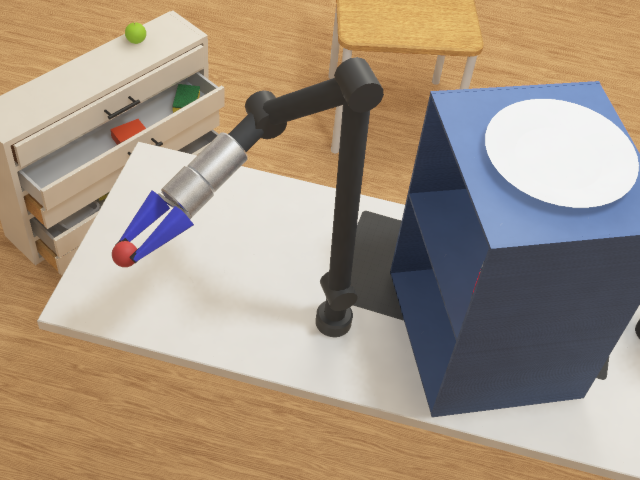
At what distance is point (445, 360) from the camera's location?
1672 mm

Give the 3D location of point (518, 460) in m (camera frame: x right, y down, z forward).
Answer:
(0.515, 0.572, 2.332)

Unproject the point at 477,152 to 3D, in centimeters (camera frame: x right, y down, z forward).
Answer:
(23.8, -13.2, 135.9)

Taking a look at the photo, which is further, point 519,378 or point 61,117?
point 61,117

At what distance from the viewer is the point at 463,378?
1.509 metres

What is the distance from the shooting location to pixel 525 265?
1.283 metres

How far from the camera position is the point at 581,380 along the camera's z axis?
1.593 meters

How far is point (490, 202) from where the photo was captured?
1294mm

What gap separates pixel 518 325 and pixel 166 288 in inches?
27.24

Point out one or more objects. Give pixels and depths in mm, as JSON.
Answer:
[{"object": "ball", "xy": [123, 253], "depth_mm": 1336}]

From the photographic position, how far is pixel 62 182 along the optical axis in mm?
2334

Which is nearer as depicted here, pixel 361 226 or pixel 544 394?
pixel 544 394

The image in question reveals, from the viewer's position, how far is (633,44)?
3530mm

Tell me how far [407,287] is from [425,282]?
0.131 feet

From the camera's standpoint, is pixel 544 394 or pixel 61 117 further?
pixel 61 117

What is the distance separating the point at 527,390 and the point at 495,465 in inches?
31.60

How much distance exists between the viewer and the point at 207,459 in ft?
7.434

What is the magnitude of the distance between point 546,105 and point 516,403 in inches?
21.44
